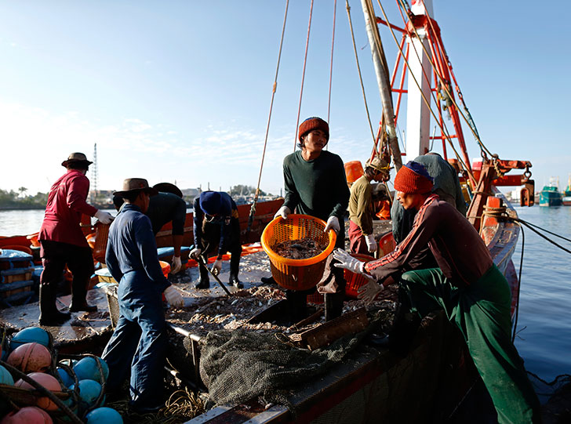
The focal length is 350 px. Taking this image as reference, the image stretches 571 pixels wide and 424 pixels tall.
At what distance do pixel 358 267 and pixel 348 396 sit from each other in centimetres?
92

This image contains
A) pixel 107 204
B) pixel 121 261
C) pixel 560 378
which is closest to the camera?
pixel 121 261

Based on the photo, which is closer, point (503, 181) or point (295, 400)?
point (295, 400)

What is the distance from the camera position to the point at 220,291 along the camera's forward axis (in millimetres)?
4809

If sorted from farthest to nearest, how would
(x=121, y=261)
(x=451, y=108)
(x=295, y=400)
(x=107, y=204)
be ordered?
1. (x=107, y=204)
2. (x=451, y=108)
3. (x=121, y=261)
4. (x=295, y=400)

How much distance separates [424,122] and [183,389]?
11669mm

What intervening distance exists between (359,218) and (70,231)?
3.50 metres

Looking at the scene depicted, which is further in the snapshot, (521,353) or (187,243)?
(187,243)

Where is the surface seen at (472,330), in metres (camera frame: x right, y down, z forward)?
(1.28, 0.81, 2.39)

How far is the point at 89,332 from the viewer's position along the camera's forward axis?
3615mm

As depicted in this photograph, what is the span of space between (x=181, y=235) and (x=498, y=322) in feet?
12.1

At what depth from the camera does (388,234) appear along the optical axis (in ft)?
19.6

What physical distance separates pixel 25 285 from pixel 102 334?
2267 millimetres

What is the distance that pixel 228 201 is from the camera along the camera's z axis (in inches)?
191

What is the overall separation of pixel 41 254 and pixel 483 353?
423cm

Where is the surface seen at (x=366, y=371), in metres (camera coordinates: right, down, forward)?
(0.58, 1.14, 2.50)

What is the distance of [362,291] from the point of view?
9.18 feet

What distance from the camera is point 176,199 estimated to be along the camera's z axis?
4957 millimetres

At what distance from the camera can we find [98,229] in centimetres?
620

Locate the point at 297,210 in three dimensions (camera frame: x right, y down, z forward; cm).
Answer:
(13, -2, 368)

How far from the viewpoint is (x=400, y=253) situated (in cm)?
250

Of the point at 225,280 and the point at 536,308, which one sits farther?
the point at 536,308

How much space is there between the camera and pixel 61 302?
4656mm
